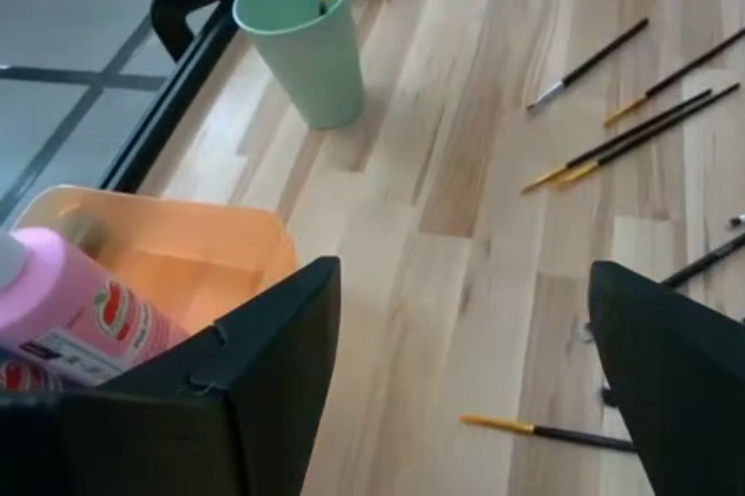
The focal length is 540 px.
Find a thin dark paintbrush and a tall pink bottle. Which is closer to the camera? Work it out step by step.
Thin dark paintbrush: at (622, 39), depth ≈ 44.1 cm
Tall pink bottle: at (39, 301), depth ≈ 21.8 cm
Depths: 21.8 < 44.1
Closer to the camera: tall pink bottle
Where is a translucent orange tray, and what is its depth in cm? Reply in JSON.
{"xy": [199, 254], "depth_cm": 37.8}
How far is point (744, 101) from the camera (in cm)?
38.8
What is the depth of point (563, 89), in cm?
42.3
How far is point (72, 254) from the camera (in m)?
0.237
